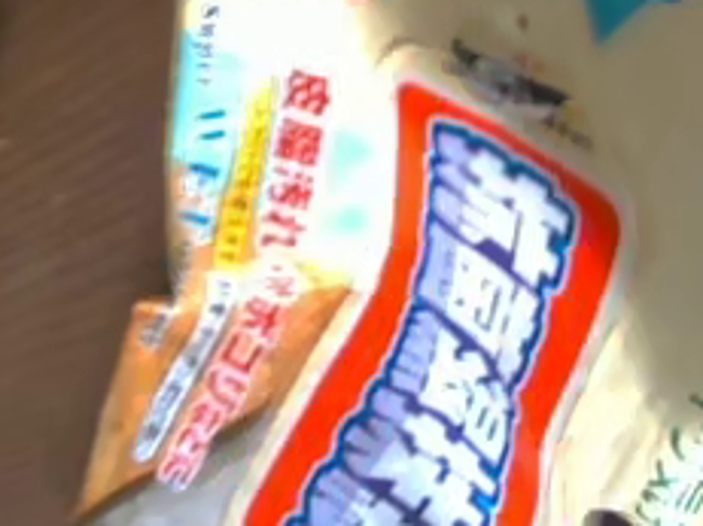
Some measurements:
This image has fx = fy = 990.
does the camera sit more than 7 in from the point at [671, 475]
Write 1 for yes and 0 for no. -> 0
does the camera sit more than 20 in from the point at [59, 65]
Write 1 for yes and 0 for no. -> 0
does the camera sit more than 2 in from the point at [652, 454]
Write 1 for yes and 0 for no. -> 1
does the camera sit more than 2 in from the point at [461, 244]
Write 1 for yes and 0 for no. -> 1
